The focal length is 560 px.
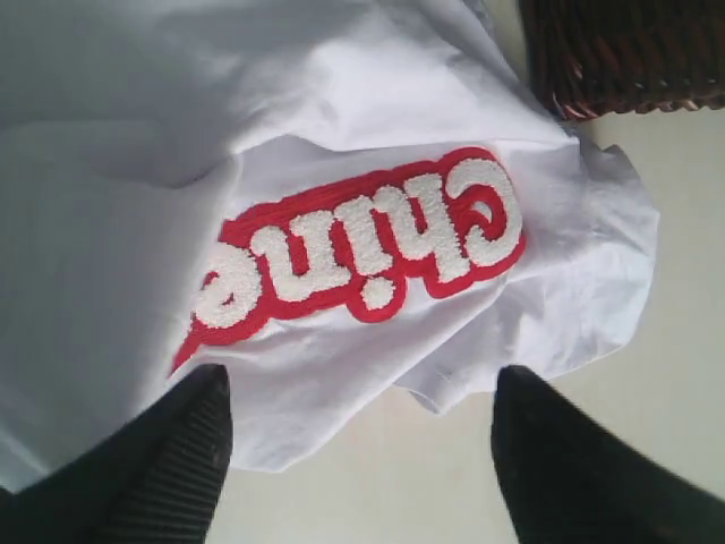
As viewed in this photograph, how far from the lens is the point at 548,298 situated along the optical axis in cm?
39.3

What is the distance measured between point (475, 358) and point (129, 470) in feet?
1.03

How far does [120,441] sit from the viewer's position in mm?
85

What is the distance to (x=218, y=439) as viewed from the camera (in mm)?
109

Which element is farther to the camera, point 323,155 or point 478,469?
point 478,469

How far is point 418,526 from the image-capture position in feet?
1.23

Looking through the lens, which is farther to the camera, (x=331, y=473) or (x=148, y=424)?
(x=331, y=473)

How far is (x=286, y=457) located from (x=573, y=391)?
23.5 cm

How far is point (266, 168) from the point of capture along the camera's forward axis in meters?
0.29

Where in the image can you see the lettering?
[363, 244]

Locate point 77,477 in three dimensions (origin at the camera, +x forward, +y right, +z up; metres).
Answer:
(0.075, -0.037, -0.030)

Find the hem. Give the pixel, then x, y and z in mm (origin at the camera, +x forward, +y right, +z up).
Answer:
(341, 385), at (318, -11, -78)

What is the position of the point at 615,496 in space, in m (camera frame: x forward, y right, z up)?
(0.071, 0.032, -0.031)

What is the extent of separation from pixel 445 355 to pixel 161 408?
0.938 feet

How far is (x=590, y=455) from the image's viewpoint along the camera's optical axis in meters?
0.08

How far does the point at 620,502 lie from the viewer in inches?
2.76

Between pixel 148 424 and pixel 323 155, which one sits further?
pixel 323 155

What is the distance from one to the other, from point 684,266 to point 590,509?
46.0 cm

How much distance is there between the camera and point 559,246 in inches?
15.06
